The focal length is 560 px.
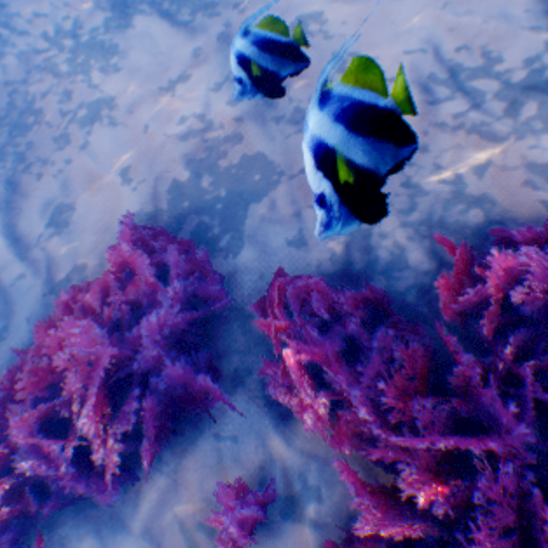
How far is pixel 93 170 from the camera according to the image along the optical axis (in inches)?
224

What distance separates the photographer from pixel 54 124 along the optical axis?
6332 millimetres

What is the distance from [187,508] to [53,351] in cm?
145

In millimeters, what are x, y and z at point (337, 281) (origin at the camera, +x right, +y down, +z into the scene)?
(455, 28, 4056)

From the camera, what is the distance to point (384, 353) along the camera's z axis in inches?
132

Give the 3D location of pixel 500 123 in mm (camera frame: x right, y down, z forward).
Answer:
(1697, -1153, 4091)

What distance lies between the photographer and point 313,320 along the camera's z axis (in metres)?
3.68

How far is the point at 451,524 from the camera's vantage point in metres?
2.94

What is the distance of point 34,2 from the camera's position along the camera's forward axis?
7.29 m

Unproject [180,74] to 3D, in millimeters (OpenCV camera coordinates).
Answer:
(-1024, -2209, 5856)

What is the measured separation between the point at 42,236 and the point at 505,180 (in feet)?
14.0

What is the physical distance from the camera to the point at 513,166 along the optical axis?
3903 mm

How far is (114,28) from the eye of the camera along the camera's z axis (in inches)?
265

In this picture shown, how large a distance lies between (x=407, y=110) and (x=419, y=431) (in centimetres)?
185

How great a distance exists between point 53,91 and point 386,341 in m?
5.42

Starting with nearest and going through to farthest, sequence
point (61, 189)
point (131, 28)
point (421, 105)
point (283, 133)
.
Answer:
point (421, 105) → point (283, 133) → point (61, 189) → point (131, 28)

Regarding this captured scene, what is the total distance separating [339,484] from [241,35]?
2.65 meters

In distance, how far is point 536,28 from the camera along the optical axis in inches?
170

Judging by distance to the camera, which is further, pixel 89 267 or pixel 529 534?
pixel 89 267

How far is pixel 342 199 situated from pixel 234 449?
8.72 feet

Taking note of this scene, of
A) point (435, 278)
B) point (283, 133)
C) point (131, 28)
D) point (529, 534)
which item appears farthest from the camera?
point (131, 28)

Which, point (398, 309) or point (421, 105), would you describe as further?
point (421, 105)

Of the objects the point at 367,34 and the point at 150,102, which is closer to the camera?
the point at 367,34
